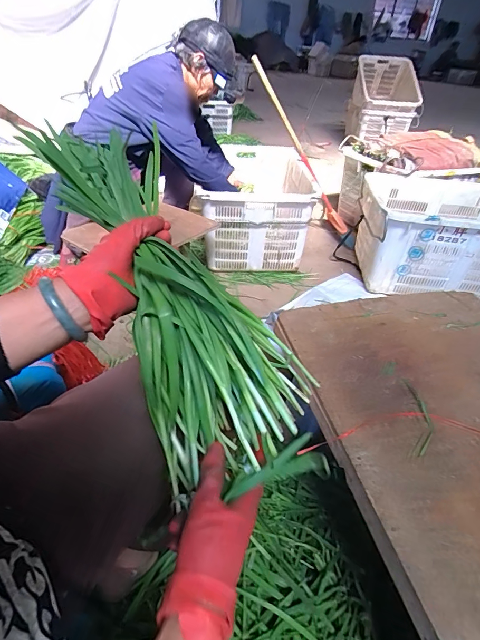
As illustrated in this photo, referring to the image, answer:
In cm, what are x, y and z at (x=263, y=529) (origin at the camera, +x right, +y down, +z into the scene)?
(4.1, 36.9, 63.1)

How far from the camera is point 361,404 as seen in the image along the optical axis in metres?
0.571

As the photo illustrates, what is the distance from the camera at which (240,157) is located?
174.1 cm

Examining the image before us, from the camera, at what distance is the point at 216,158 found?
1.574 metres

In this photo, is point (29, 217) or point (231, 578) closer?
point (231, 578)

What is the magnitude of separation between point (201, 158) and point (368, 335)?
0.881m

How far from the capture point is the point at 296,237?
1407 mm

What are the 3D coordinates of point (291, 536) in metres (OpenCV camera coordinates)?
(0.094, 0.393, 0.650)

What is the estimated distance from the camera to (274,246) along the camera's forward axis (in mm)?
1477

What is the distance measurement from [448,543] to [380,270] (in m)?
1.054

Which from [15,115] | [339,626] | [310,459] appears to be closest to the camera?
[310,459]

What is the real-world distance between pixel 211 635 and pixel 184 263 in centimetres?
31.5

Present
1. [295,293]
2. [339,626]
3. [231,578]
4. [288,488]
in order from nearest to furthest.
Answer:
[231,578] → [339,626] → [288,488] → [295,293]

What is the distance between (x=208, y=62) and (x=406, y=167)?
0.884 meters

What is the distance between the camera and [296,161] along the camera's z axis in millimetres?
1670

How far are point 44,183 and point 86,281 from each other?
145.5 cm

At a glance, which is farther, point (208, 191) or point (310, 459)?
point (208, 191)

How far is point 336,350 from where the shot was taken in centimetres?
66.7

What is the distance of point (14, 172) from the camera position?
1.802m

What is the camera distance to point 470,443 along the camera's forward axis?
20.38 inches

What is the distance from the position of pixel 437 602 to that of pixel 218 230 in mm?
1222

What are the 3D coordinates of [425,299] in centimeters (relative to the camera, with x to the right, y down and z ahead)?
(42.0, -4.6, 81.2)

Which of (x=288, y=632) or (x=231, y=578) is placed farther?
(x=288, y=632)
